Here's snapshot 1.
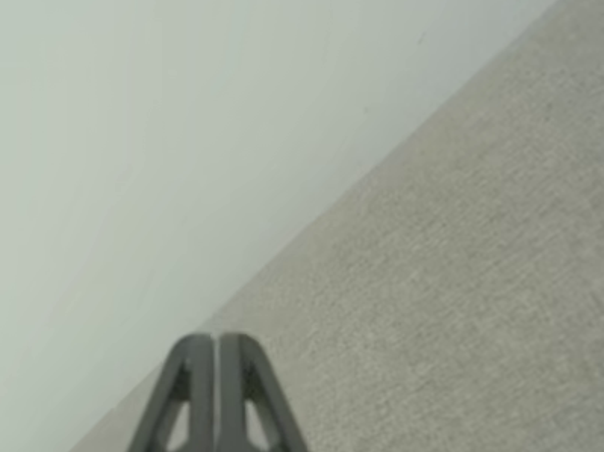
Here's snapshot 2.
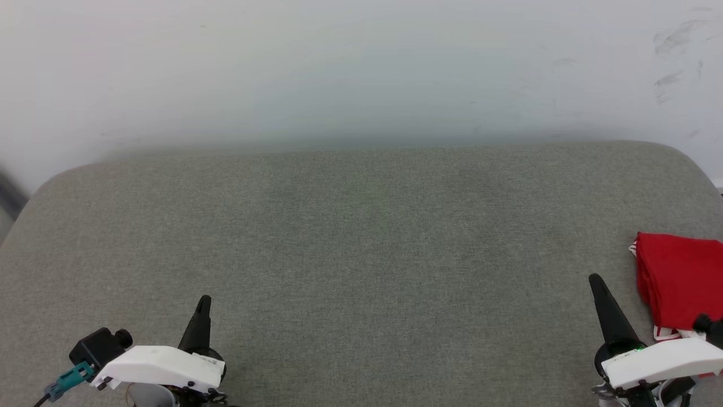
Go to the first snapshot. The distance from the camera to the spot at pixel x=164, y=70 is 63 centimetres.
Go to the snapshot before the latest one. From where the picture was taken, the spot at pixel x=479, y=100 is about 43 centimetres away.
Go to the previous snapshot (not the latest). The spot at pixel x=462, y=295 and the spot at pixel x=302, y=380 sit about 10 centimetres from each other.
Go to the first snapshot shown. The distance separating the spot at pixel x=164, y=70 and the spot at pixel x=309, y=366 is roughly 35 centimetres.
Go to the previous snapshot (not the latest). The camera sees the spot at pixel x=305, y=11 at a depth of 61 centimetres.
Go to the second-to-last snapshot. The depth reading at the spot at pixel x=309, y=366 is 37 centimetres.
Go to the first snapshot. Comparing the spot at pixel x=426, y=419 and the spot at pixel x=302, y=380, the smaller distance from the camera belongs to the spot at pixel x=426, y=419.
